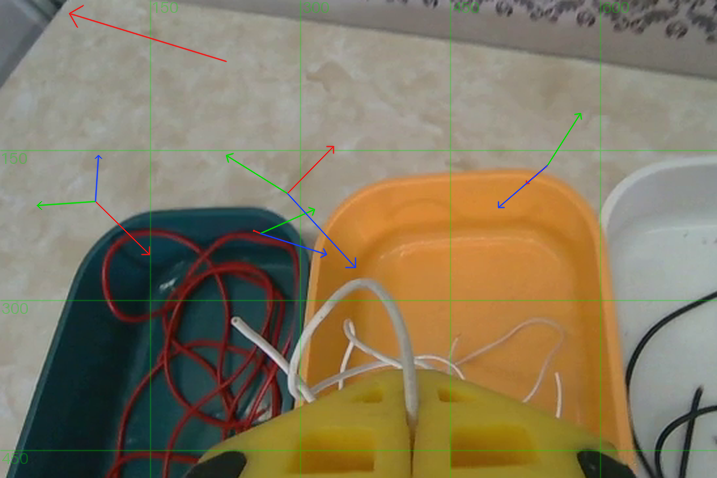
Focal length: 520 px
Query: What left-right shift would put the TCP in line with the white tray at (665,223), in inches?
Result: 6.5 inches right
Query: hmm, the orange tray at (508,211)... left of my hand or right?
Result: right
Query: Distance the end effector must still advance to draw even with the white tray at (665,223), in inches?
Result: 8.4 inches
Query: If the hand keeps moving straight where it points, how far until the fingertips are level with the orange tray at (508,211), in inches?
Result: 8.7 inches
